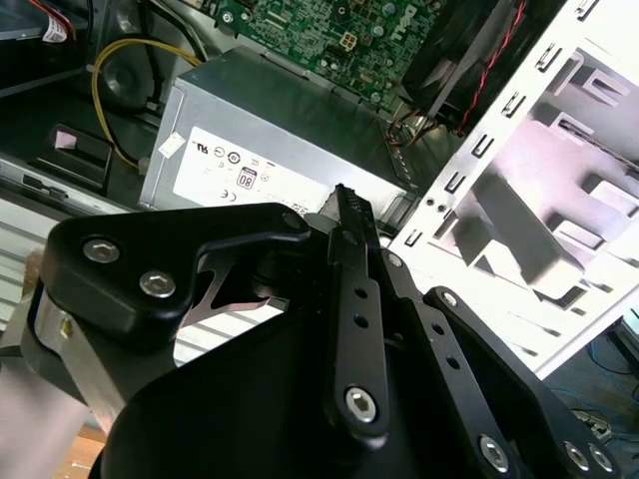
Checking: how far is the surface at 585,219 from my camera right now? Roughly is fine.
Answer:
39 cm
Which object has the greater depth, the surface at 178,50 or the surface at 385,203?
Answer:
the surface at 178,50
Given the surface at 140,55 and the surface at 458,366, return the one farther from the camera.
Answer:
the surface at 140,55
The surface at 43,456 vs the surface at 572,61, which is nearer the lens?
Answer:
the surface at 572,61
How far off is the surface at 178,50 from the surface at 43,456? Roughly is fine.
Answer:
39 cm
